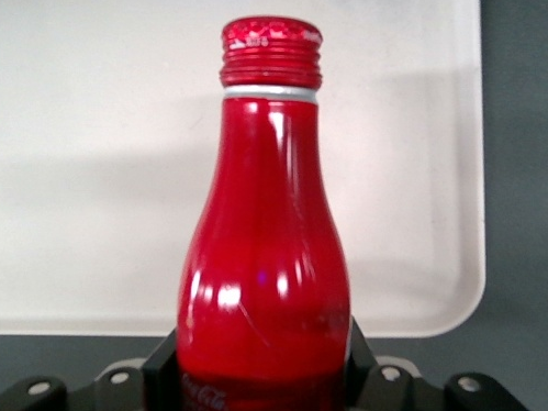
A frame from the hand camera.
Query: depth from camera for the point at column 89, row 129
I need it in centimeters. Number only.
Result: 24.3
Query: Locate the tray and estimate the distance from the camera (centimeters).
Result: column 66, row 144, 24.8 cm
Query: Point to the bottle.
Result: column 263, row 254
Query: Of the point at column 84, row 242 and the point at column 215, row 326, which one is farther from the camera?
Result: point at column 84, row 242
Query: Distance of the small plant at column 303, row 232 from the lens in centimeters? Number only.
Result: not in view
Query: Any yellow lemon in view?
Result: no
